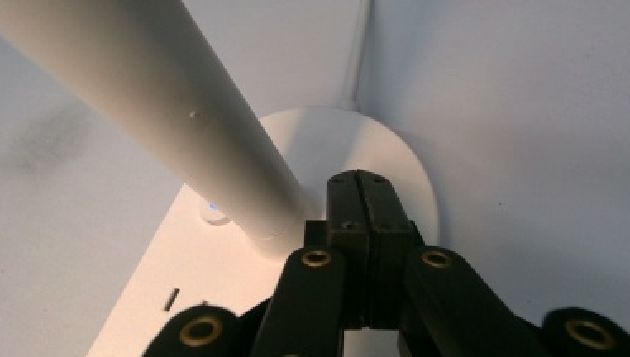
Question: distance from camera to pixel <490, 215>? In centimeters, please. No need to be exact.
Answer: 14 cm

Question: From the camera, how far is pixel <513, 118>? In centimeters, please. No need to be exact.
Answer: 15 cm

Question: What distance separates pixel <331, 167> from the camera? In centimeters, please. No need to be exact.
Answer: 13 cm

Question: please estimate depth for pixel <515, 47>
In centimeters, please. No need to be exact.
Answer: 17 cm

